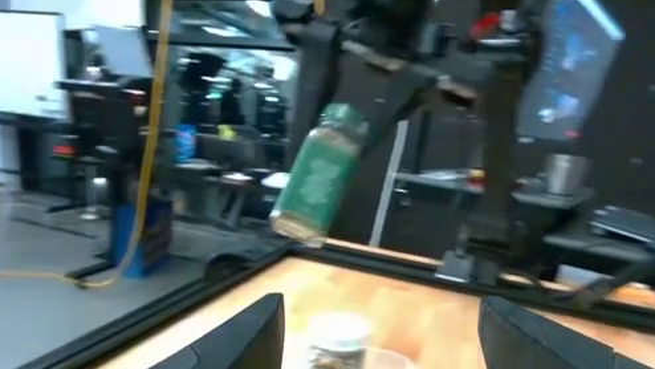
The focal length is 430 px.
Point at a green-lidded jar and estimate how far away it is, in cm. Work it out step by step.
Position in the image: (309, 201)
Opposite edges: (292, 238), (350, 107)
Size in the image = √((350 - 292)² + (238 - 107)²) = 143 px
Real size ≈ 11.2 cm
Distance from the camera = focal length · real size / size in the image = 430 · 11.2 / 143 = 33.7 cm
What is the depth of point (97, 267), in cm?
294.2
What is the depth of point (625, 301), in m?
0.733
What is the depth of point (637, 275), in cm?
68.5
